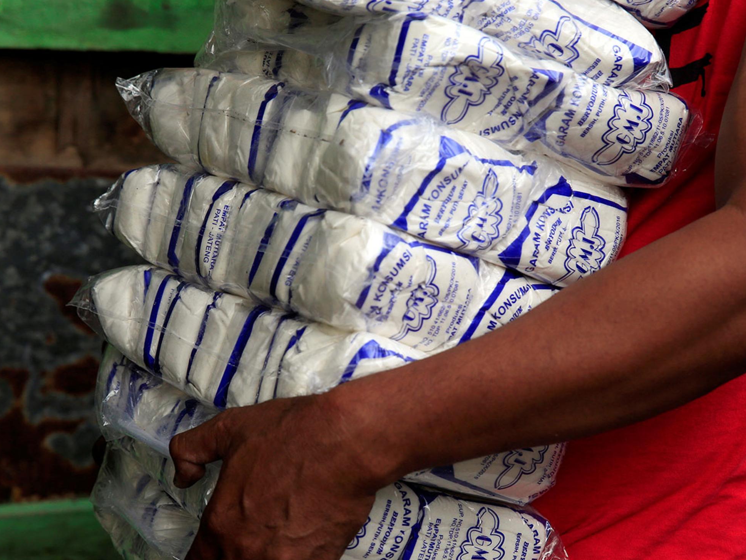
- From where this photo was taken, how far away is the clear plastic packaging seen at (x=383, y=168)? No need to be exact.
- I'd say 0.77 m.
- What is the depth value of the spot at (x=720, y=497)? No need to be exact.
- Its depth is about 0.87 m.
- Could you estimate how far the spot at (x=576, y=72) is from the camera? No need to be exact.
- 0.85 m from the camera.
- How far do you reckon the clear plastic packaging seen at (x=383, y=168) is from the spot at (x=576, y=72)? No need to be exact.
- Just about 0.16 m.
